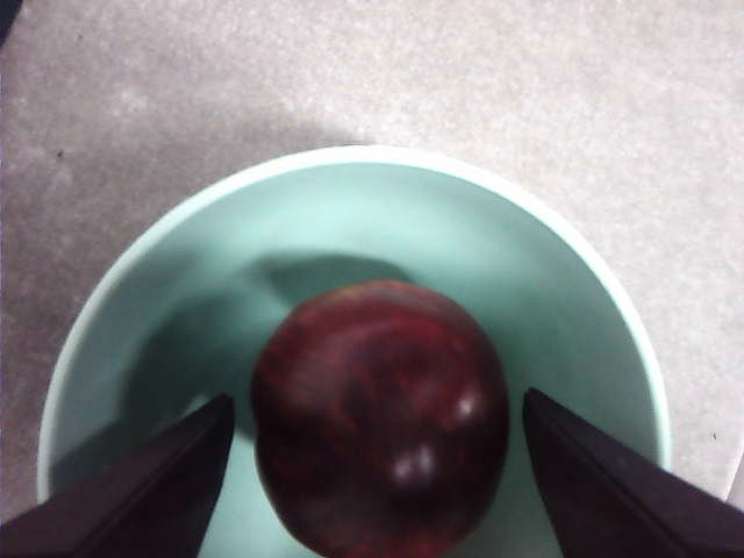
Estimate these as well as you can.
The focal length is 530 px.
Would the teal bowl near (152, 267) need to be nudged right or left to be horizontally centred in the image?
Right.

Please state whether the teal bowl near (152, 267) is down or up from the plum in the image frame.
Up.

Relative position in the image: is the teal bowl near (152, 267) right or left of the plum?
Left.

